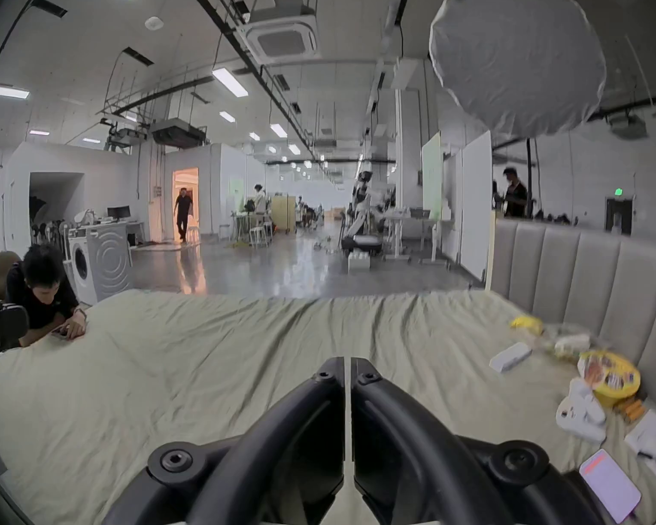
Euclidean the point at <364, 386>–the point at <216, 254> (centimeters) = 547.5
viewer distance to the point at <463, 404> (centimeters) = 38.7
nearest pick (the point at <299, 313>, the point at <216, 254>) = point at <299, 313>
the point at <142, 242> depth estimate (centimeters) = 610.3
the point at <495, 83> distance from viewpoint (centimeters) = 70.2
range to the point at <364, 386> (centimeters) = 8.2
